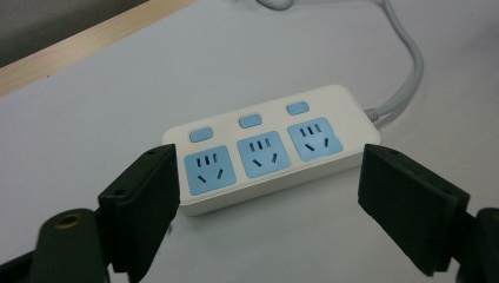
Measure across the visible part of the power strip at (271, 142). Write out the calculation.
True size ~ 7.2 cm
Edge pixels: (260, 105), (284, 187)
Size in the image = sqrt((284 - 260)**2 + (187 - 105)**2) = 85 px
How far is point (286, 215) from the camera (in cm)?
20.0
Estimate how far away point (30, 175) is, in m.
0.230
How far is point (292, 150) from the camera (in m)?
0.196
